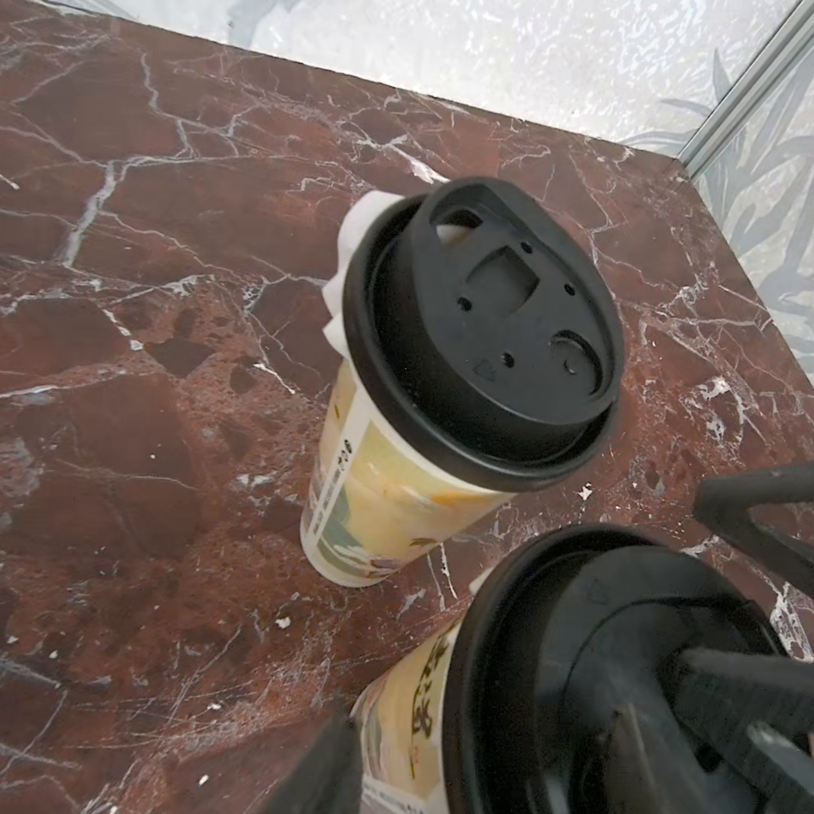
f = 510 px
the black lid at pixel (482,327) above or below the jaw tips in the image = above
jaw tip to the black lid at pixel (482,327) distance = 87 millimeters
